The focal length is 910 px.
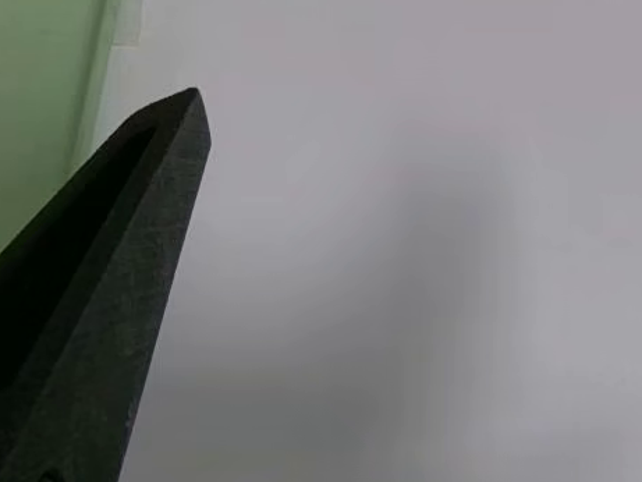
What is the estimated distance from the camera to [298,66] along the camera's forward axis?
0.250m

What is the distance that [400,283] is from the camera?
23.4 cm

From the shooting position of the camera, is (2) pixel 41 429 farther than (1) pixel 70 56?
No

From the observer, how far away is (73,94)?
239 mm

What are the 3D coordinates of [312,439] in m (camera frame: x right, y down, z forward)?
(-0.001, 0.046, 0.220)

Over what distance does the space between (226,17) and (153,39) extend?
0.067ft

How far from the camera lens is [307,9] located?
0.839ft

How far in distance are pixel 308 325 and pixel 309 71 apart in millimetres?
70

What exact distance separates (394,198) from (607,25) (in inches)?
3.59

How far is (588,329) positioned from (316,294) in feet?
0.236

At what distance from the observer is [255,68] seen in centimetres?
24.8

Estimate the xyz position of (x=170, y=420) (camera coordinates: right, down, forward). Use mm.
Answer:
(-33, 40, 218)

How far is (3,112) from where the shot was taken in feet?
0.773

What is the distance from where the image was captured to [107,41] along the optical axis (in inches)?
9.56

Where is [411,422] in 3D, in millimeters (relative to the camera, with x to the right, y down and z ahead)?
(23, 44, 223)

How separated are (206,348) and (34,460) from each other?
0.146 meters

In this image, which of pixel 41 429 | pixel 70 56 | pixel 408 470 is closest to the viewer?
pixel 41 429

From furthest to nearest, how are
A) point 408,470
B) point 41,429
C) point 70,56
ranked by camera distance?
point 70,56
point 408,470
point 41,429

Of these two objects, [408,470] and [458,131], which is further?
[458,131]

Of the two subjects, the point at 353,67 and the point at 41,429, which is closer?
the point at 41,429

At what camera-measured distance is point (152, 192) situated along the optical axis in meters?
0.105

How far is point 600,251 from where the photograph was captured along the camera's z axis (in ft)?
0.794
